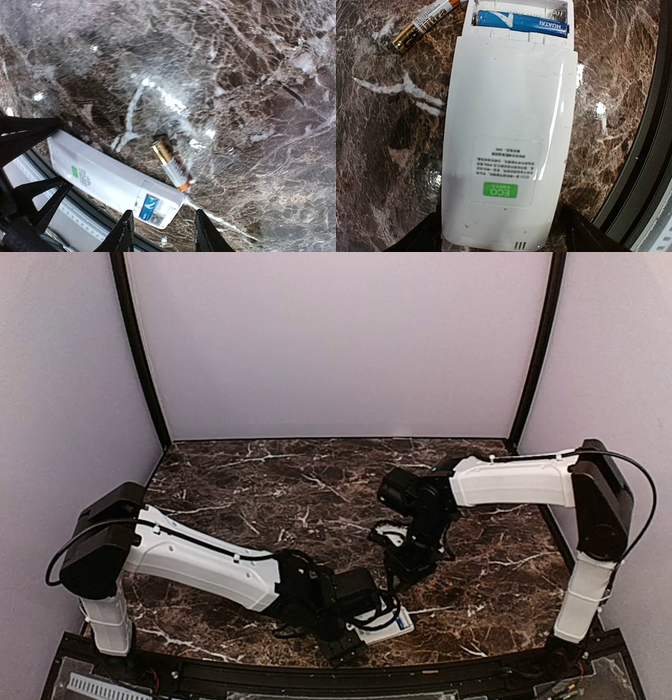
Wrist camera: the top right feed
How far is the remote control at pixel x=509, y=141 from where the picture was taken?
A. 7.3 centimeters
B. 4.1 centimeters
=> A
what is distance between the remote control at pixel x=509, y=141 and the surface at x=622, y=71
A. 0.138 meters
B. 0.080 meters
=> B
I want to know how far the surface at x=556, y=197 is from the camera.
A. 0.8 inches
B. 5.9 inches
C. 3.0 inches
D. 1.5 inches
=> C
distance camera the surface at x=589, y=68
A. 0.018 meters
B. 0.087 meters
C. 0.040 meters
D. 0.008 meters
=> B
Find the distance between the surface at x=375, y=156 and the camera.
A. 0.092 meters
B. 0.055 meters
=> A
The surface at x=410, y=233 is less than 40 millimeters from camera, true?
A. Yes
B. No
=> B
